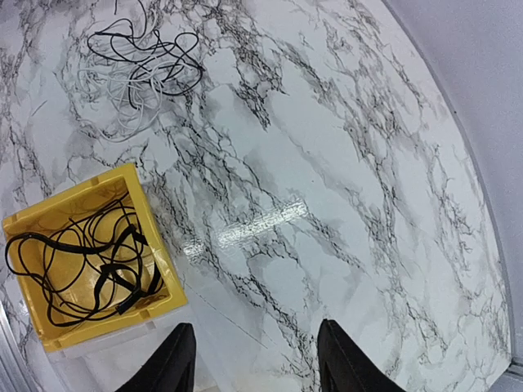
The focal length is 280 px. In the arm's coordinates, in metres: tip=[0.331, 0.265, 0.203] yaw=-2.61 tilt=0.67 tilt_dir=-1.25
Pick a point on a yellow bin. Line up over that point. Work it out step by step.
Yellow bin: at (47, 216)
Where the gripper would land: (225, 281)
Error right in the picture ~ -0.163 m
Error up in the picture ~ 0.054 m
Picture right, in the arm's axes = (cos(yaw), sin(yaw)) = (cos(-2.61), sin(-2.61)) = (-0.862, -0.507)
Picture up, in the arm's axes = (-sin(yaw), cos(yaw)) = (0.507, -0.862)
Move = error right * picture right + error up * picture up = -0.163 * (-0.862, -0.507) + 0.054 * (0.507, -0.862) = (0.168, 0.036) m
Target = tip + move = (0.331, 0.265) + (0.168, 0.036) = (0.499, 0.301) m
Distance to move = sqrt(0.168**2 + 0.036**2) = 0.172 m
Lined up to begin with (within 0.02 m)? 0.172 >= 0.02, so no
